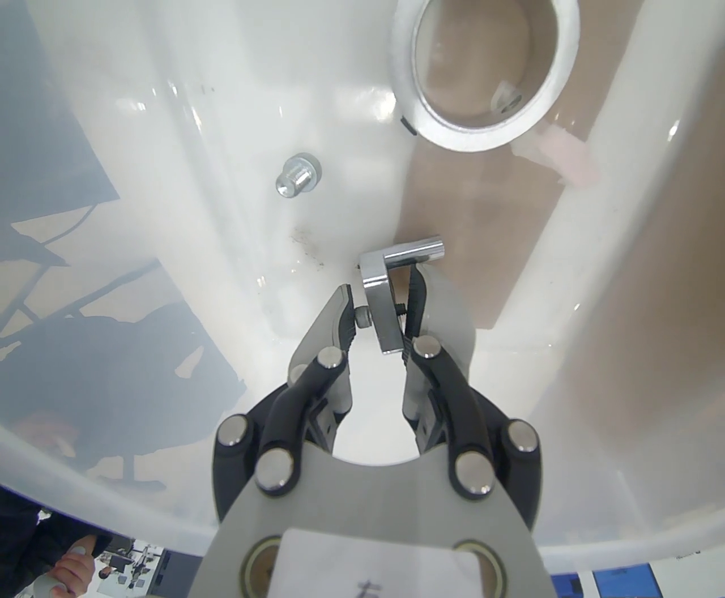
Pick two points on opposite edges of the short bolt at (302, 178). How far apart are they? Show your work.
Real span ≈ 1.3 cm
Edge pixels: (282, 168), (316, 185)
Span in pixels = sqrt((316 - 282)^2 + (185 - 168)^2) = 38 px
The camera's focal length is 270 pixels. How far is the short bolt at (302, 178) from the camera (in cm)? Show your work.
Distance = focal length * real span / span in pixels = 270 * 1.3 / 38 = 9.2 cm
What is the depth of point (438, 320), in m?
0.10
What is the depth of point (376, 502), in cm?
5.3
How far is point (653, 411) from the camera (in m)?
0.11
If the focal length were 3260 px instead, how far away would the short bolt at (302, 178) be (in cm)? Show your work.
Distance = focal length * real span / span in pixels = 3260 * 1.3 / 38 = 111.5 cm
